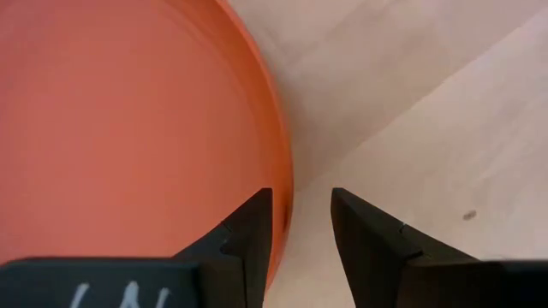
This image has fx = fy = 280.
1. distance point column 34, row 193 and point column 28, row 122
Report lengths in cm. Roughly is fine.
roughly 4cm
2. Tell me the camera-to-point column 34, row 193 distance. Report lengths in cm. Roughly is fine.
roughly 15cm
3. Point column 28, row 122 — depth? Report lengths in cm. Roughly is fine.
roughly 14cm
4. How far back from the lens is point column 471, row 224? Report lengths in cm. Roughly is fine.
roughly 12cm
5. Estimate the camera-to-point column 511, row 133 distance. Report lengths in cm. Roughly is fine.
roughly 12cm
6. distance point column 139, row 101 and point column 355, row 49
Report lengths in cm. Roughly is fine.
roughly 10cm
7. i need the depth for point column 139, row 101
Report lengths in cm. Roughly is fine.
roughly 13cm
